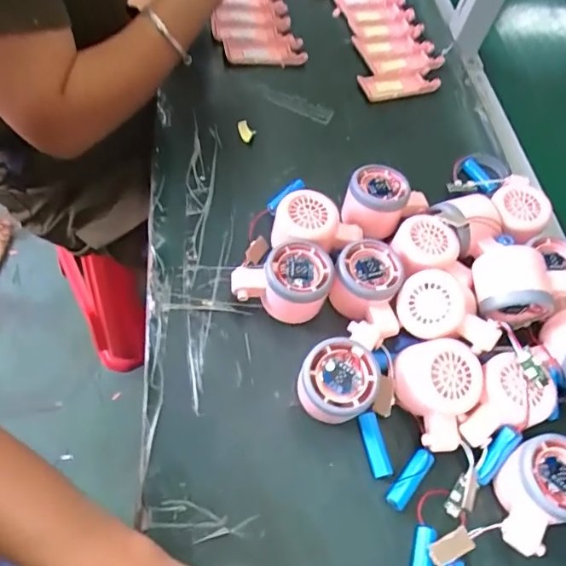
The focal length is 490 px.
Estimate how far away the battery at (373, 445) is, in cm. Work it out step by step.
Opposite edges: (364, 413), (385, 478)
True size ≈ 5.4 cm
Apparent size = √((385 − 364)² + (478 − 413)²) = 68 px
Depth = focal length × true size / apparent size = 490 × 5.4 / 68 = 38.9 cm
